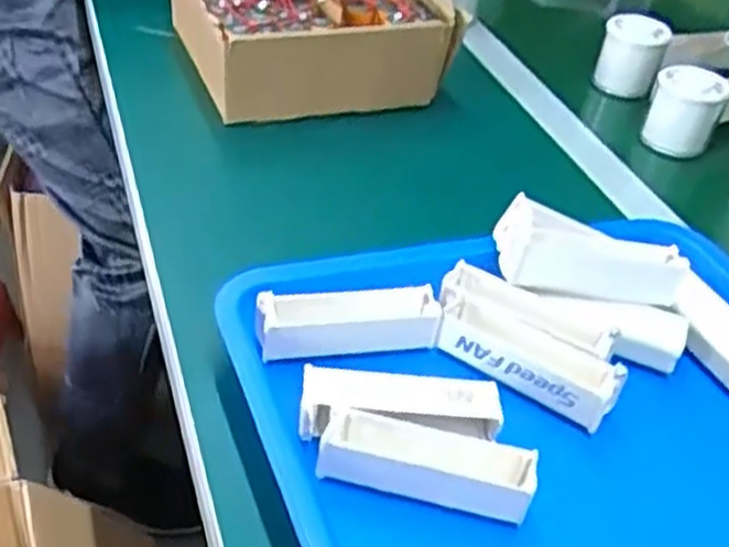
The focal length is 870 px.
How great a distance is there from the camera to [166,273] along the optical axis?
80.4 centimetres

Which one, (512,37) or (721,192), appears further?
(512,37)

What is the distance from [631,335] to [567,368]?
4.9 centimetres

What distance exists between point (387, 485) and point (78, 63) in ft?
2.389

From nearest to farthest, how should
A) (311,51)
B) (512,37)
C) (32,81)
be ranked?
1. (311,51)
2. (32,81)
3. (512,37)

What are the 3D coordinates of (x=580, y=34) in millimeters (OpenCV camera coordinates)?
(339, -376, 1426)

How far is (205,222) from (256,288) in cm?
32.7

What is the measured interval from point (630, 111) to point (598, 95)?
3.6 centimetres

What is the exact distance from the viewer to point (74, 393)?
1.201 meters

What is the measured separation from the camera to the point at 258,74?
695mm

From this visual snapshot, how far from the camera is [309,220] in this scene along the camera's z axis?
2.594 ft

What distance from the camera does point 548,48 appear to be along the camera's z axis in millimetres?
1461

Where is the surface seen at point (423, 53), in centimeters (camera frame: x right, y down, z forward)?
(4.9, -18.6, 75.5)

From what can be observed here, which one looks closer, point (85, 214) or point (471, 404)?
point (471, 404)

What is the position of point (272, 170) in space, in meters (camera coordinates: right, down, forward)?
(-0.082, -0.091, 0.771)

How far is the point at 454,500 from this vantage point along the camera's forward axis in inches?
16.29

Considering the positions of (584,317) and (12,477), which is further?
(12,477)

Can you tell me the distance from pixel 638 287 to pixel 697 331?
0.043 metres

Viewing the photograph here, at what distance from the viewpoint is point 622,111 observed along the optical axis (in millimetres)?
902

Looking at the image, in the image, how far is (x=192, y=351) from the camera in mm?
811

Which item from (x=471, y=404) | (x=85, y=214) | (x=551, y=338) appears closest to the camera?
(x=471, y=404)

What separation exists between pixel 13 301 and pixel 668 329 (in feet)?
3.893

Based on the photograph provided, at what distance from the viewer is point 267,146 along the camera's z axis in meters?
0.757
